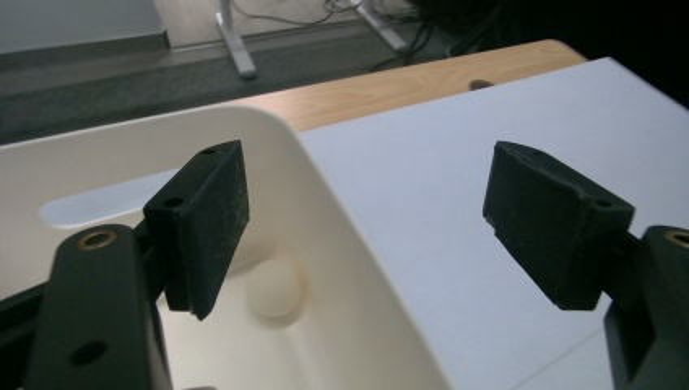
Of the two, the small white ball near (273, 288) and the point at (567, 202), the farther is the small white ball near (273, 288).
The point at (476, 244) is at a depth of 328 millimetres.
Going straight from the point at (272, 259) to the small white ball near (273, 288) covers 23 millimetres.
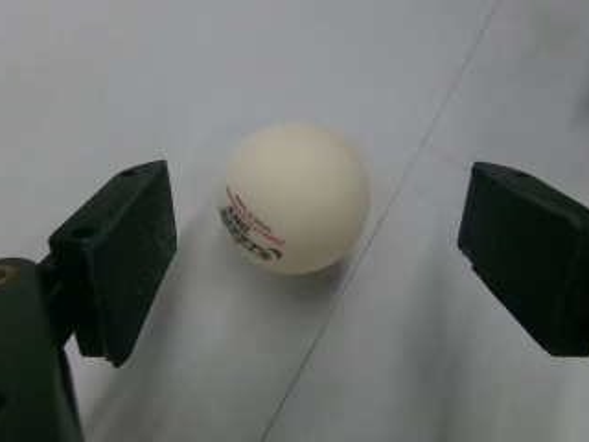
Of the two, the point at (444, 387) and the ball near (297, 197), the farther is the point at (444, 387).
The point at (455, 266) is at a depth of 133 millimetres.
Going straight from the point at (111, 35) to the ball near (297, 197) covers 103 millimetres.
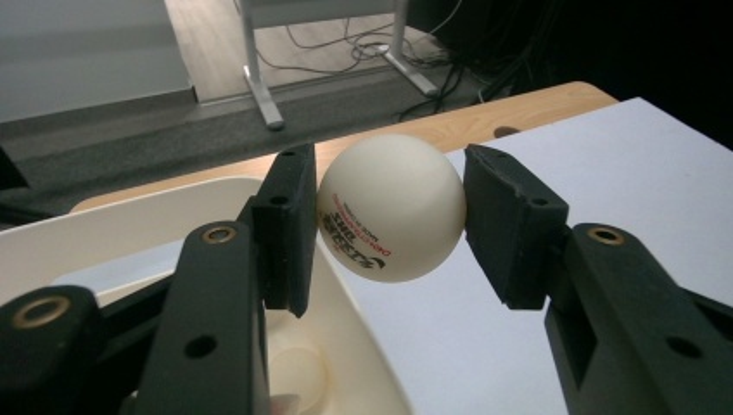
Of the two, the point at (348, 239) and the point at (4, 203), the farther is the point at (4, 203).
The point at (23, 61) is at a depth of 1376 millimetres.
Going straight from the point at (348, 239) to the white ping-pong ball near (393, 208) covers 16 millimetres.
